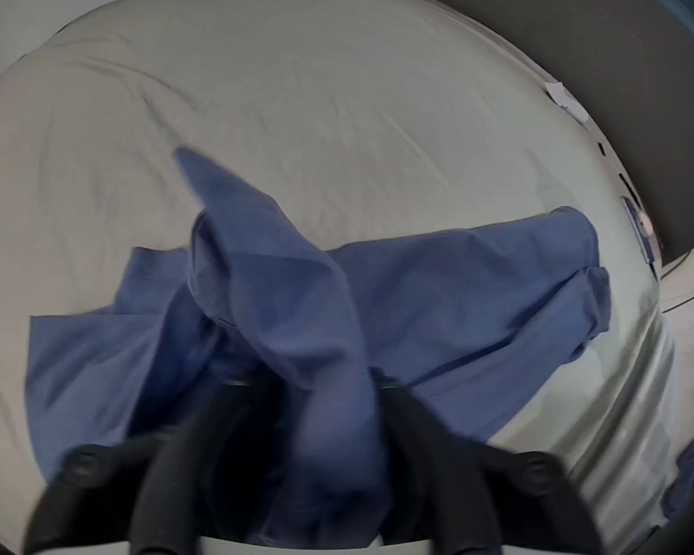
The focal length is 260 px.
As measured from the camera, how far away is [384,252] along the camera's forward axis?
17.0cm

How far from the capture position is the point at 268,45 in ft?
0.77

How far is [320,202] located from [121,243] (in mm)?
140

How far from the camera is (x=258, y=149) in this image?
17.5 cm

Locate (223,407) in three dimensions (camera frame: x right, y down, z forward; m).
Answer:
(-0.038, 0.042, 0.071)

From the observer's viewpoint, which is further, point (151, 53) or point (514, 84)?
point (514, 84)

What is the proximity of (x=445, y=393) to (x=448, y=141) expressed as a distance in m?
0.23

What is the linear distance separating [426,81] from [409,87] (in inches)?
1.79

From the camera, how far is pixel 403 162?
0.20 meters

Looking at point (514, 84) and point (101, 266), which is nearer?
point (101, 266)

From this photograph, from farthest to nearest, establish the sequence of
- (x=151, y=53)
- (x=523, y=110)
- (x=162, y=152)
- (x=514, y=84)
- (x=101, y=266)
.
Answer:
(x=514, y=84) → (x=523, y=110) → (x=151, y=53) → (x=162, y=152) → (x=101, y=266)

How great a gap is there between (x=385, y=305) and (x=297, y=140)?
0.463 ft

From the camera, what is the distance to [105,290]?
0.386 feet

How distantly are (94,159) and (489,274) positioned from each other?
13.65 inches

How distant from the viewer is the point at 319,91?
0.702 ft

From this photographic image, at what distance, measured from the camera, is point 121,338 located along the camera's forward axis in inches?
4.46

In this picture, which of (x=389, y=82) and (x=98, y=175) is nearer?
(x=98, y=175)

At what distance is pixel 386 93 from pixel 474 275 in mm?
209

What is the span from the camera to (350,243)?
16.7cm

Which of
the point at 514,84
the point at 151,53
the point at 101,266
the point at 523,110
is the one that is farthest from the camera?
the point at 514,84

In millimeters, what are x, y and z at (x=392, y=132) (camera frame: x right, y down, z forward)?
(44, -130, 213)

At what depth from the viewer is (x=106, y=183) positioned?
0.14 meters

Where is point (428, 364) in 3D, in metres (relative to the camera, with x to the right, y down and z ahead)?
(0.053, 0.057, 0.162)
